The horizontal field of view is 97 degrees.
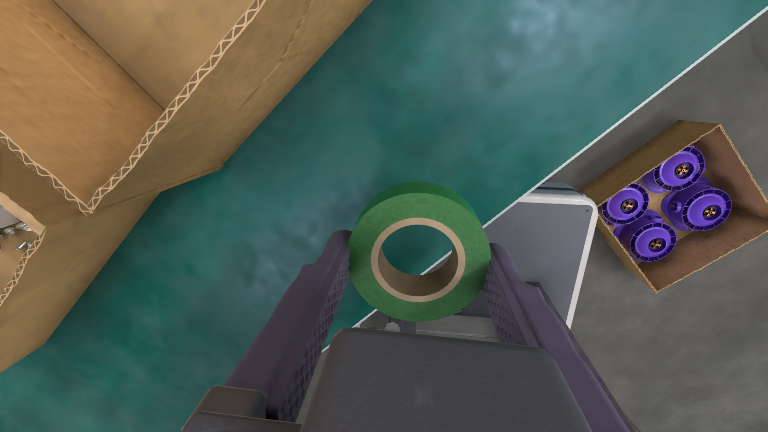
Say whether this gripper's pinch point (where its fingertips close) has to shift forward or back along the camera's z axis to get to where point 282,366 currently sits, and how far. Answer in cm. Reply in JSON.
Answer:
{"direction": "back", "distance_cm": 8.4}

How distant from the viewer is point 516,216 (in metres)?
0.780

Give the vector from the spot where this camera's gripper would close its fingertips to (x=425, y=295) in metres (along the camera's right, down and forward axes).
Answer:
(0.003, 0.018, -0.014)

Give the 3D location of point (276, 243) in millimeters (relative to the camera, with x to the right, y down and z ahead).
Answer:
(-79, 20, 251)

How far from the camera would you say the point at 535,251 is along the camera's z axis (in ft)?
2.637

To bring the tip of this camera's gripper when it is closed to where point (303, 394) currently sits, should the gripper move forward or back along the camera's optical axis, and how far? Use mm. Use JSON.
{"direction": "back", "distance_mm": 77}

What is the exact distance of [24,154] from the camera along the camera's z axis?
134 mm

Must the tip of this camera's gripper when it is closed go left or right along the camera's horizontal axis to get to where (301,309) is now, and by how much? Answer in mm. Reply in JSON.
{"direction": "left", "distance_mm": 41}

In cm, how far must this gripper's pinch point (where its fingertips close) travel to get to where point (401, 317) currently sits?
3.2

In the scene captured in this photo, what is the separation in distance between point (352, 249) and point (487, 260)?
5.8 centimetres

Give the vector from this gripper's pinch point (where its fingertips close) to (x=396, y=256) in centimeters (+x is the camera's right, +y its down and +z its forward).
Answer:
(-0.7, 1.1, 7.8)

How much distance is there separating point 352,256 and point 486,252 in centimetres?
5.7

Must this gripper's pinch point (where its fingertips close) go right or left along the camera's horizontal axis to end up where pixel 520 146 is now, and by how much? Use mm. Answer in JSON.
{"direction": "right", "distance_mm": 69}

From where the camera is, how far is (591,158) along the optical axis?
0.933m

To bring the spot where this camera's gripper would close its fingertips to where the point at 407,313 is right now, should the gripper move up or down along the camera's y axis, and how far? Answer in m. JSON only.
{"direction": "down", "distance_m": 0.027}

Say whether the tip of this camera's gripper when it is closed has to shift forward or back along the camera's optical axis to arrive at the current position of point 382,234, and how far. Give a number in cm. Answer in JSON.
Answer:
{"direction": "back", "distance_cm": 2.3}

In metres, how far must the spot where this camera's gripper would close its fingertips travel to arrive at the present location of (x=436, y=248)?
0.076

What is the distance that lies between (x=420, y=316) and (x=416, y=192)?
2.33 inches

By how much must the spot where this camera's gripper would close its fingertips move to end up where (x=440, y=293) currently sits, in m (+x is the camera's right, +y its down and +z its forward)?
(0.009, 0.017, -0.015)

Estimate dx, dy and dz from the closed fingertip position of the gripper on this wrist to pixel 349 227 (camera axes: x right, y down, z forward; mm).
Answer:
(-40, -10, 74)
